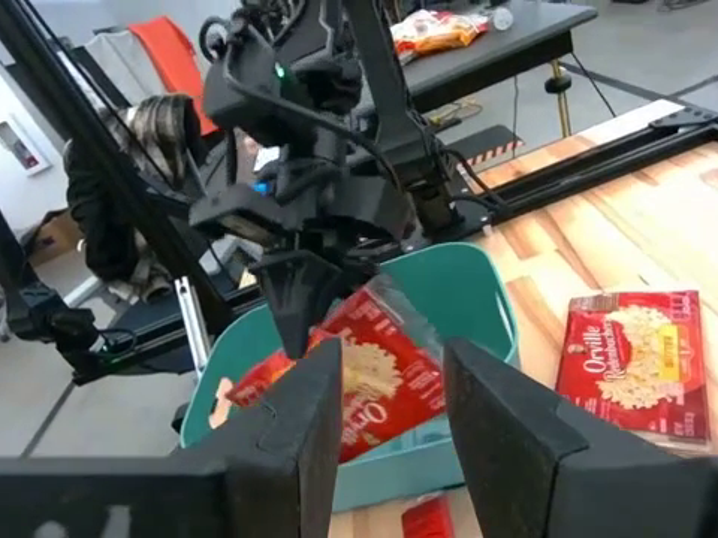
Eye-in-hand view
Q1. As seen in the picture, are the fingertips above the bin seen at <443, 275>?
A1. no

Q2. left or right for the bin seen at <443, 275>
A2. right

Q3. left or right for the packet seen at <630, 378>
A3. right

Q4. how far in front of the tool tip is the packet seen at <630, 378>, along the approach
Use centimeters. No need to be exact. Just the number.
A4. 25

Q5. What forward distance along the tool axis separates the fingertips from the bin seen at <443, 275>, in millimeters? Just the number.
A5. 342

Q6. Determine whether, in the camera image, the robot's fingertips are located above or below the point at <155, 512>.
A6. above

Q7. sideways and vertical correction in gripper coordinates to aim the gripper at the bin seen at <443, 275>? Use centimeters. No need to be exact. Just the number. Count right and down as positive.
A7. [8, 11]

